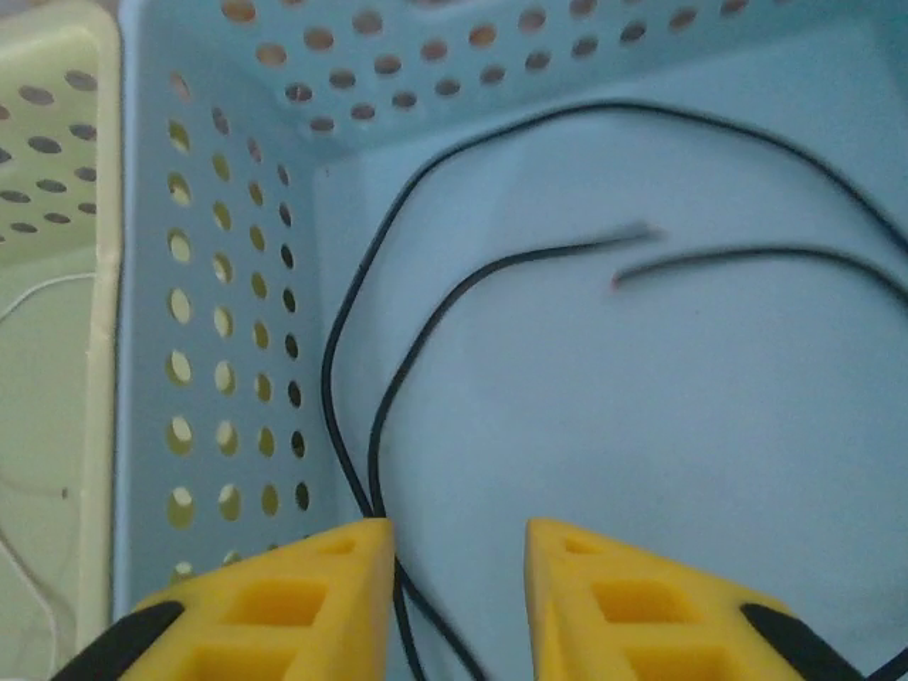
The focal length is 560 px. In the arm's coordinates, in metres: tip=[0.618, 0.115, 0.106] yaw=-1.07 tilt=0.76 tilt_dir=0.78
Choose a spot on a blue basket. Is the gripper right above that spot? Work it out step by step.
Blue basket: pixel (213, 213)
Going straight down, the gripper lands at: (523, 522)
Error right in the picture ~ -0.070 m
Error up in the picture ~ 0.078 m
Picture right, in the arm's axes = (cos(yaw), sin(yaw)) = (cos(-1.07), sin(-1.07)) = (0.480, -0.877)
Picture up, in the arm's axes = (-sin(yaw), cos(yaw)) = (0.877, 0.480)
Move = error right * picture right + error up * picture up = -0.070 * (0.480, -0.877) + 0.078 * (0.877, 0.480) = (0.035, 0.099) m
New position = tip + move = (0.618, 0.115) + (0.035, 0.099) = (0.653, 0.214) m
Distance to move = sqrt(0.035**2 + 0.099**2) = 0.105 m
Lined up (within 0.02 m)? 0.105 >= 0.02, so no
